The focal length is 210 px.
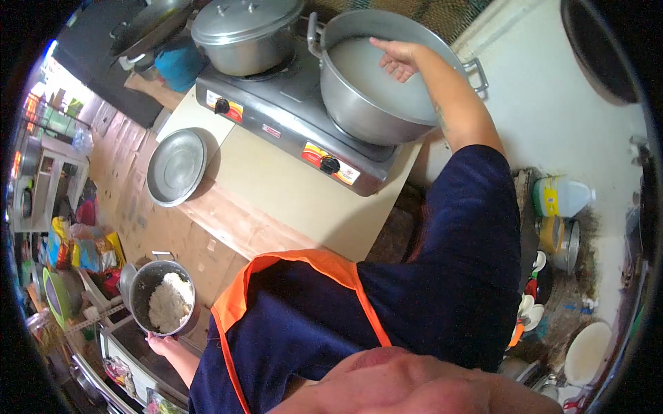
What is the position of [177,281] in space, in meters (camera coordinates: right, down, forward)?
(-0.568, 0.254, 0.599)

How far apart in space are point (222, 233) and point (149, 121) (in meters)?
1.307

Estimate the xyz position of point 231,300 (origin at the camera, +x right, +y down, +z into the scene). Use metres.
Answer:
(-0.146, 0.127, 0.266)

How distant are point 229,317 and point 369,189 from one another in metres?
0.483

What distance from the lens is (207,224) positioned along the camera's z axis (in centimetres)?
59.6

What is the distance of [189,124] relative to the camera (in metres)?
0.581

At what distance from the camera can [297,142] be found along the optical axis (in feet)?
1.865

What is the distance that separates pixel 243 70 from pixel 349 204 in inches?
19.80

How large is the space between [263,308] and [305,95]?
0.527 metres

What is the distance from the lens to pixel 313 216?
2.057ft

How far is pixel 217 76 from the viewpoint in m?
0.503

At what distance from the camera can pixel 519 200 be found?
536 millimetres

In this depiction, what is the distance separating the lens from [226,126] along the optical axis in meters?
0.604

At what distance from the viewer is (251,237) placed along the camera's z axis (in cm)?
61.4

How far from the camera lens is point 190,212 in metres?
0.597

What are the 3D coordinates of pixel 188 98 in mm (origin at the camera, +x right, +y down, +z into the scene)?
(-527, -420, 565)
